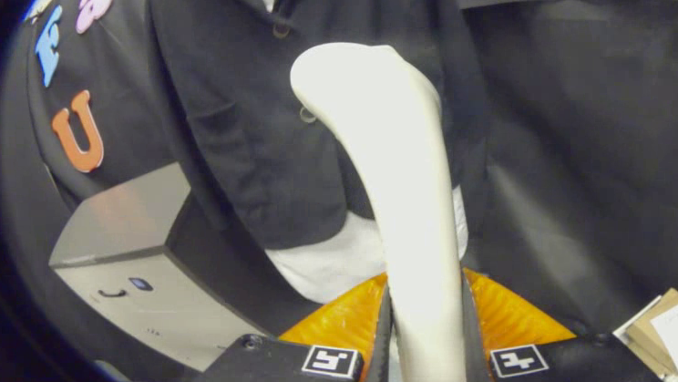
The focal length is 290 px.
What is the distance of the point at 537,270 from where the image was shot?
0.818 meters

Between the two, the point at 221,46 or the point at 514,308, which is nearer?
the point at 514,308

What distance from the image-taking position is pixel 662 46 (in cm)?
15.8

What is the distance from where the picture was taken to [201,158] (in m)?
0.393

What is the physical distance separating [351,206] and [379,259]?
4.53 inches

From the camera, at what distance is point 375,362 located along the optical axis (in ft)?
0.252

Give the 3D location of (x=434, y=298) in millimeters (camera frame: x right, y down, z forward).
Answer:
(35, 51, 108)

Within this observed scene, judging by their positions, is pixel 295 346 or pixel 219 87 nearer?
pixel 295 346

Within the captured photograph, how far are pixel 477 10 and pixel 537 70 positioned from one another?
0.734 feet

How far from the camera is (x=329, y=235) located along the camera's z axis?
403 mm

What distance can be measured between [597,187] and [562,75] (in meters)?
0.300

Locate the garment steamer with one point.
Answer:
(396, 188)

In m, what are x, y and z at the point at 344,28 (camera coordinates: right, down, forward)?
(-0.007, -0.220, 0.305)

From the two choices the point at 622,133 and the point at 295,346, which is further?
the point at 622,133

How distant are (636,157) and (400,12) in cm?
49.3

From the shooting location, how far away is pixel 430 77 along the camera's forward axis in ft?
1.098

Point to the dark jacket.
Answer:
(249, 67)

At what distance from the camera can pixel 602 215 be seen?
47.0 cm

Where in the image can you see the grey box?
[132,262]

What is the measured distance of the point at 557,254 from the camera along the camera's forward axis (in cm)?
70.0
